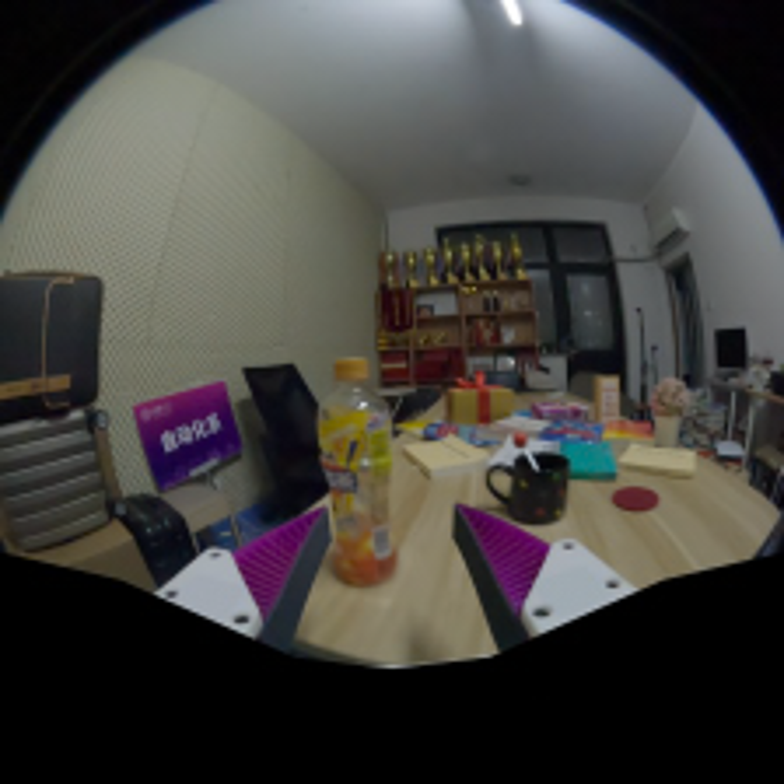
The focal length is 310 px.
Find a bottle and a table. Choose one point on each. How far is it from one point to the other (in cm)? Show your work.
Bottle: at (358, 474), depth: about 25.0 cm
Table: at (421, 603), depth: about 23.1 cm
Gap across the image: about 13.8 cm
Depth gap = 25.0 - 23.1 = 1.9 cm
Straight-line distance = sqrt(gap across the image^2 + depth gap^2) = sqrt(13.8^2 + 1.9^2) = 13.9 cm
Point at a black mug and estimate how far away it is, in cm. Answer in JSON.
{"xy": [530, 484], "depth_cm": 35.9}
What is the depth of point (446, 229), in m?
3.430
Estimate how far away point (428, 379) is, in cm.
335.4
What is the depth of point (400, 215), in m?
3.549
